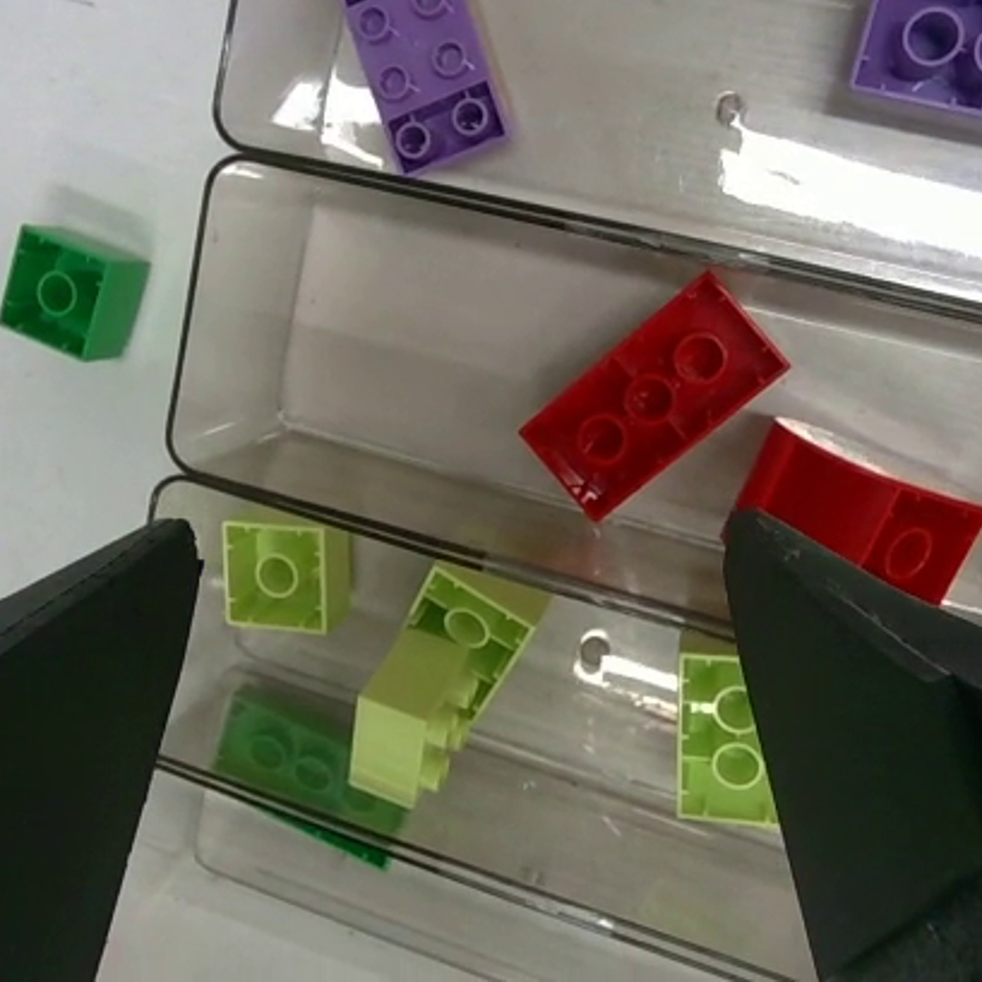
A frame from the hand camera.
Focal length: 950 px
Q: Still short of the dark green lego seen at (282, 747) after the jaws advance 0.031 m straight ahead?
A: No
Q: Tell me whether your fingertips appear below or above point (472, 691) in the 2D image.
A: Above
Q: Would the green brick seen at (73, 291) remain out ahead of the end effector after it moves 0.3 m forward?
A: No
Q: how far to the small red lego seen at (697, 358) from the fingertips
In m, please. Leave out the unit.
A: 0.11
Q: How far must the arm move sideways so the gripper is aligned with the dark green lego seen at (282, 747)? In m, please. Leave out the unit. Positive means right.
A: -0.05
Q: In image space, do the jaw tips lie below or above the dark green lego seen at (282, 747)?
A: Above
